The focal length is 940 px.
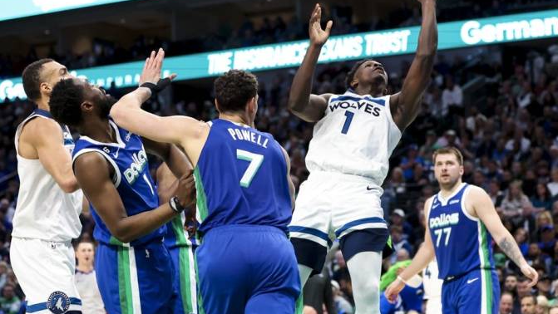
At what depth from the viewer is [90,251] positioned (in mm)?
11979

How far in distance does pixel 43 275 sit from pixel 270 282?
1.57m

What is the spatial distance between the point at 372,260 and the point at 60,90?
2.29 m

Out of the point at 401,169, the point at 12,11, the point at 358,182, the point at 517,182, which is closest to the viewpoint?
the point at 358,182

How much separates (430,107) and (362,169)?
15565 mm

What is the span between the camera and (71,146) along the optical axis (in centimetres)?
586

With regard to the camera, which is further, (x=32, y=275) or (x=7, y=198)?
(x=7, y=198)

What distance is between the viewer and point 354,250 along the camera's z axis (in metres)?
6.15

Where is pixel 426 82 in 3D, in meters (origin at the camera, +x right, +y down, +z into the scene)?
(0.98, -0.49, 6.22)

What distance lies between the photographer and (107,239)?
527 cm

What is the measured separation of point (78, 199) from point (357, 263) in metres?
1.83

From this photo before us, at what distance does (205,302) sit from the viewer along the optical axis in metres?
4.85

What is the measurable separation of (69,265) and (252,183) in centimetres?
153

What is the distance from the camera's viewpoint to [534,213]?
14782 millimetres

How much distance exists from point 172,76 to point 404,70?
18.1m

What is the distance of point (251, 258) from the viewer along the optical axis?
4738 millimetres

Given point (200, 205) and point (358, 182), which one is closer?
point (200, 205)

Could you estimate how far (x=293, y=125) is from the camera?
2266cm

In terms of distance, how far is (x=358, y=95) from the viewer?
6.58 meters

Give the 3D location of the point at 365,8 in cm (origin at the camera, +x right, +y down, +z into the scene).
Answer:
(275, -471, 2974)

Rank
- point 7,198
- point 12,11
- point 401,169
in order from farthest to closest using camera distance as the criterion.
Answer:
point 12,11 > point 7,198 > point 401,169

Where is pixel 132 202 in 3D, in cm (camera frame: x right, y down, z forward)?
(-81, 25, 523)

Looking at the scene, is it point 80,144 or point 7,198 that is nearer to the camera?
point 80,144
